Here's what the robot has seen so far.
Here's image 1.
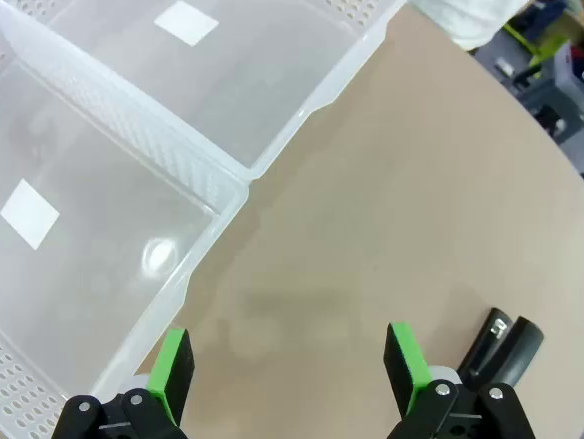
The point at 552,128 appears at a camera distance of 122.6 centimetres.
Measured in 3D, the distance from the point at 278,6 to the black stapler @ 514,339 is 35.0 centimetres.
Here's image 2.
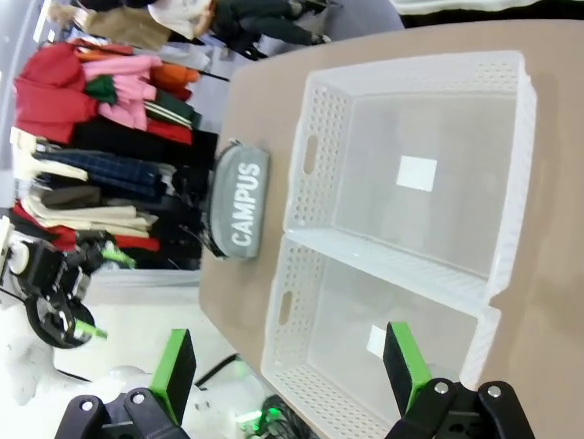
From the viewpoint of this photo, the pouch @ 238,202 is 64.9 centimetres away.
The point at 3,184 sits 422.5 centimetres from the camera.
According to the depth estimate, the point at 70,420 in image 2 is 7.7 centimetres from the camera.
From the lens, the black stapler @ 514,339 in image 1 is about 23.5 centimetres away.
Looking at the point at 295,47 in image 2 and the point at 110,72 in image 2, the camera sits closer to the point at 110,72 in image 2.
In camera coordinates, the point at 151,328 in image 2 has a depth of 170.4 centimetres.
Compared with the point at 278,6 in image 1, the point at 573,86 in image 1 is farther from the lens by 70.7 centimetres.
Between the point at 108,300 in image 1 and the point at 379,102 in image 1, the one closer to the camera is the point at 108,300 in image 1.
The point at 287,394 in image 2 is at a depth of 44.9 centimetres.
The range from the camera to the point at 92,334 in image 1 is 22.5 centimetres.
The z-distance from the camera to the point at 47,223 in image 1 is 23.2 centimetres.
